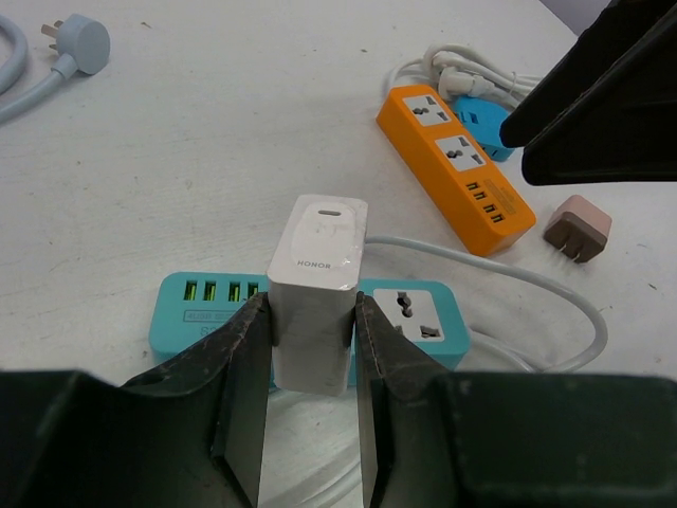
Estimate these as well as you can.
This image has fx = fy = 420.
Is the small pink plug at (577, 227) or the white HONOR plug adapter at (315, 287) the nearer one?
white HONOR plug adapter
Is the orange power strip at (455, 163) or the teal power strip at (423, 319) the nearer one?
teal power strip
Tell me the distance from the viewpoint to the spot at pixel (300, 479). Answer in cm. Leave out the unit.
20.8
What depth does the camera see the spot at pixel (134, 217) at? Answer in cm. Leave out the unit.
25.8
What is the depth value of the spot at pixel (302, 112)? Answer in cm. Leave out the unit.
35.1
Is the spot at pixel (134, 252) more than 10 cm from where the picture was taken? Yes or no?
yes
